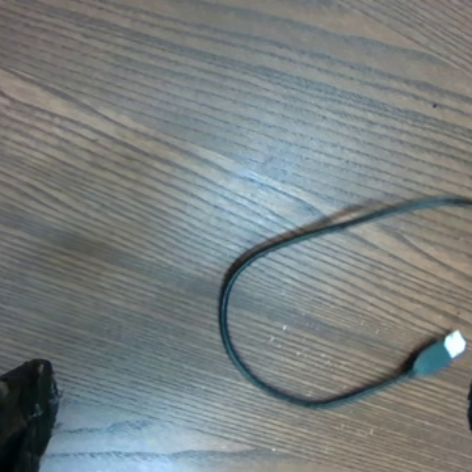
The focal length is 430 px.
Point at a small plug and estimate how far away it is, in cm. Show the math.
Position in the image: (435, 355)
Edges: (408, 373), (464, 341)
Size in the image = sqrt((464 - 408)**2 + (373 - 341)**2) = 64 px
Real size ~ 4.7 cm
Distance = focal length * real size / size in the image = 430 * 4.7 / 64 = 31.6 cm
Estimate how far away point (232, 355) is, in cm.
26.4
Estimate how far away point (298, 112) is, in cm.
26.7
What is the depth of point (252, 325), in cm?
26.8
